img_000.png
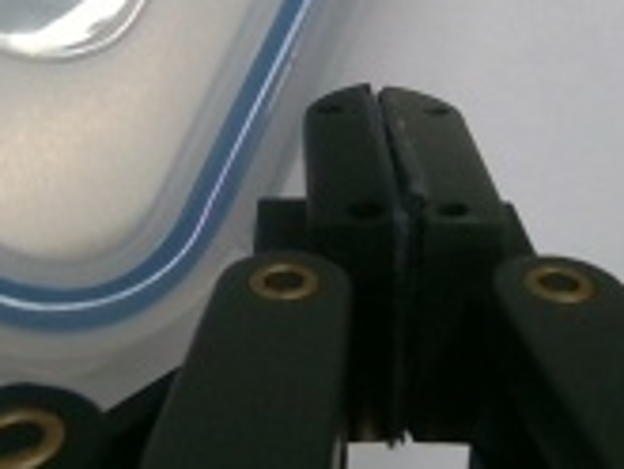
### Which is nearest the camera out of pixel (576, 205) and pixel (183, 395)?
pixel (183, 395)

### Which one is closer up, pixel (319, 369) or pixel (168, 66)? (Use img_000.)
pixel (319, 369)

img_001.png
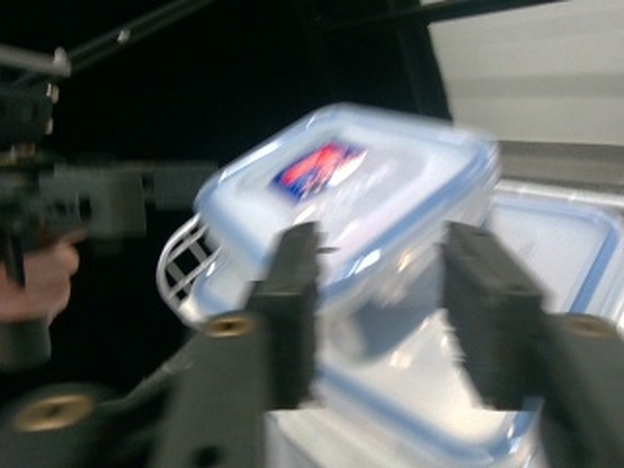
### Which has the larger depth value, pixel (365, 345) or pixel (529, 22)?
pixel (529, 22)

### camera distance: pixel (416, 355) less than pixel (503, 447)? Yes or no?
No

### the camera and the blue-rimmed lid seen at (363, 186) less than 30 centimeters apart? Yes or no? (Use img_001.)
Yes

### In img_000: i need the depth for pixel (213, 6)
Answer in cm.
17.3

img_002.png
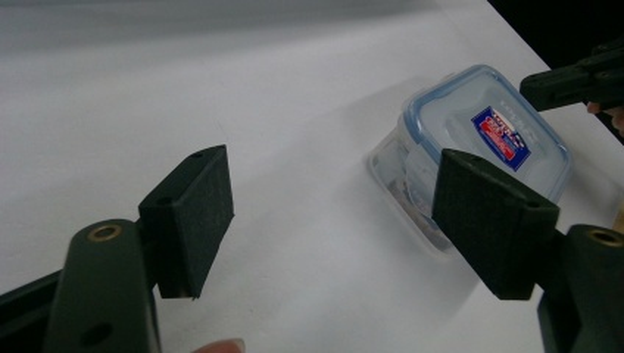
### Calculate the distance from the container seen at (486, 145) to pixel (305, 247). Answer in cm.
11.0

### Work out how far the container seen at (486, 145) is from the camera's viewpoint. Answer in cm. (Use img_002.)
17.0

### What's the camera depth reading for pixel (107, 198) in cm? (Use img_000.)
15.2

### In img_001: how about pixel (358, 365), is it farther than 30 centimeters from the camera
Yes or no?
No

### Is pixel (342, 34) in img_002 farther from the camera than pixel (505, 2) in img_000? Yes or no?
Yes

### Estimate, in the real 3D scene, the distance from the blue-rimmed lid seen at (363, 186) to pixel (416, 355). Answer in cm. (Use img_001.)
6.7

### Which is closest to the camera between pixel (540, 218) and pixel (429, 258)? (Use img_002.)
pixel (540, 218)

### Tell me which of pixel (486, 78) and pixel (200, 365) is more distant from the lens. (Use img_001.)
pixel (486, 78)

